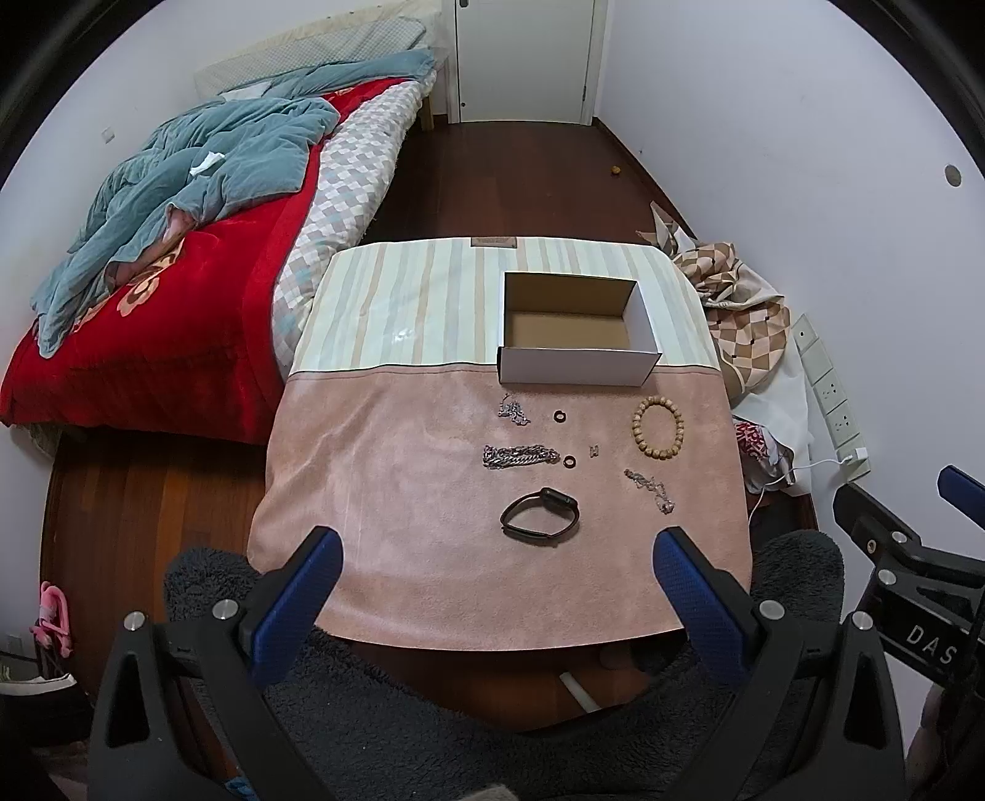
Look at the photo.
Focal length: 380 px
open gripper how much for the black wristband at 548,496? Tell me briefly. 5.3 centimetres wide.
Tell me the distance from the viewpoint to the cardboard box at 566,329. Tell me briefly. Looks like 48.1 centimetres.
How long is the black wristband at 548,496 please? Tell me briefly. About 7.9 centimetres, I think.
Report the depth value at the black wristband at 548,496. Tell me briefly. The black wristband at 548,496 sits about 36.6 centimetres away.
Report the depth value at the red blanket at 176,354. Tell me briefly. Close to 46.7 centimetres.
